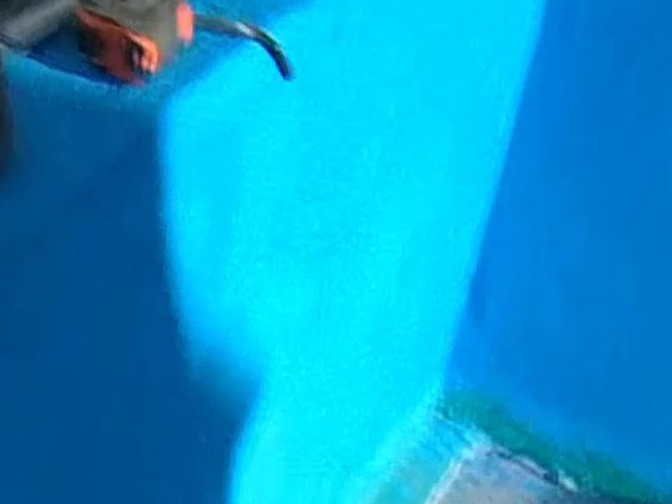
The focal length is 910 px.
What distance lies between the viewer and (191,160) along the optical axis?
3.004 feet

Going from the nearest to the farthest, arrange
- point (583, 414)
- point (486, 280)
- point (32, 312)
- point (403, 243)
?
point (32, 312) < point (403, 243) < point (486, 280) < point (583, 414)

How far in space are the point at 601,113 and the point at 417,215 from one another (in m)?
0.324

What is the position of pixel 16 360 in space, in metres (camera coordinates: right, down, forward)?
(-0.380, 0.129, 1.054)

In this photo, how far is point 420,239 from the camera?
4.423 ft

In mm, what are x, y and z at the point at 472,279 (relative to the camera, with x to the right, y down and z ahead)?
(212, 45, 1467)

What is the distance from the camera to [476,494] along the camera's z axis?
157.5 cm

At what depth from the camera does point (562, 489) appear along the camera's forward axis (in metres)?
1.620

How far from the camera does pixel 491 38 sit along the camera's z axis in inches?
45.02

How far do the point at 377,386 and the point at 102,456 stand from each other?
45.9 cm

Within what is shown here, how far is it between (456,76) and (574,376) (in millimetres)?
684

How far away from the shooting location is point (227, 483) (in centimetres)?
127.0

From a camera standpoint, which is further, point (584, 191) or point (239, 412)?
point (584, 191)

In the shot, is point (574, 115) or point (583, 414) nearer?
point (574, 115)

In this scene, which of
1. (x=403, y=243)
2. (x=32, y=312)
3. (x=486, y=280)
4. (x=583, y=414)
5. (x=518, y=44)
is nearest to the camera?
(x=32, y=312)

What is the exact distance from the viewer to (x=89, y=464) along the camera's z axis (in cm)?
115.9

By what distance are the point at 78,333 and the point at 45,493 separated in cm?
24.7

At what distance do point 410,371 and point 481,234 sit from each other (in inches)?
9.51

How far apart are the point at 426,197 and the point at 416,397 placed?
1.222 ft

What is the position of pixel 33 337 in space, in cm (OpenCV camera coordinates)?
(-35.7, 10.1, 104.6)

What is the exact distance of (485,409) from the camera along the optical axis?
158.1cm

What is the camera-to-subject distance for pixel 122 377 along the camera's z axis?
3.678 feet

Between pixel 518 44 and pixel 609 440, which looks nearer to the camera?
pixel 518 44
